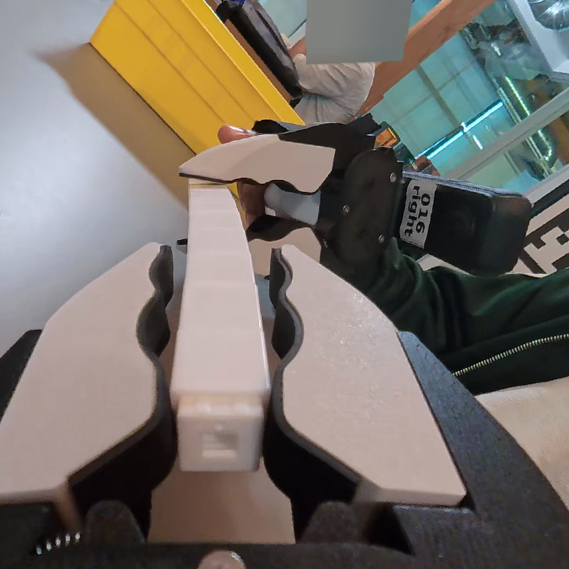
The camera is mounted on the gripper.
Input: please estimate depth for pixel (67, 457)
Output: 64mm.
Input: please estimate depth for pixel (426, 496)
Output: 66mm.
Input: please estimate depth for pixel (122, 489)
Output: 66mm.
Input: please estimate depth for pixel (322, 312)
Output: 100mm.
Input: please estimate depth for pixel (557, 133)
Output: 4443mm.
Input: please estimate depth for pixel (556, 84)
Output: 4597mm.
